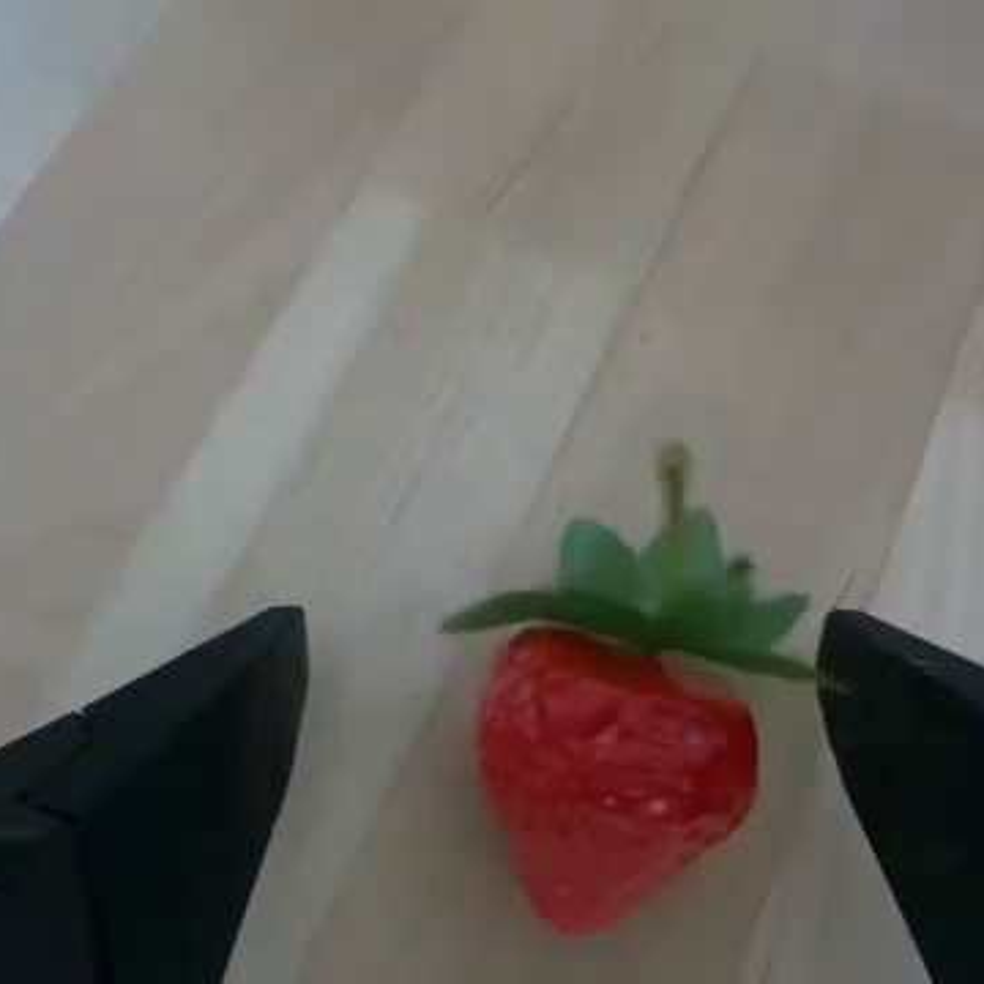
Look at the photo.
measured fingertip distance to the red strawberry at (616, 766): 0.8 in
